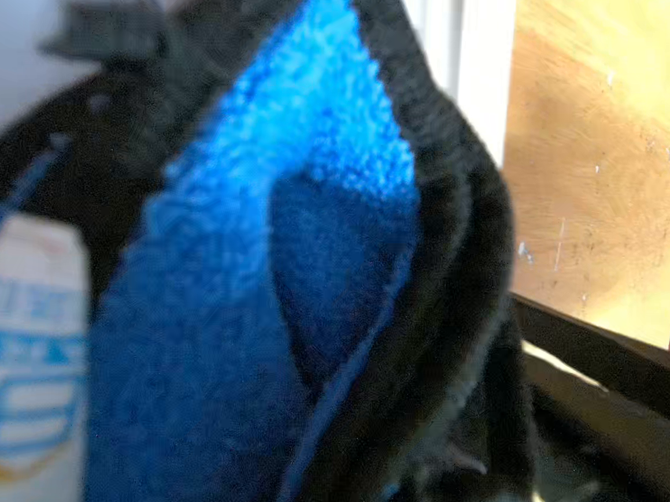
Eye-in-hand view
i need the depth for pixel (564, 328)
Tell me briefly.
=> The distance between the lens and pixel (564, 328) is 4.2 inches.
Please tell me the depth of pixel (389, 489) as seen from the camera. Tell me briefly.
=> The picture puts pixel (389, 489) at a depth of 2.4 inches.
What's the camera depth reading for pixel (633, 249)? Tell me briefly.
=> Measured from the camera, pixel (633, 249) is 11.4 inches away.
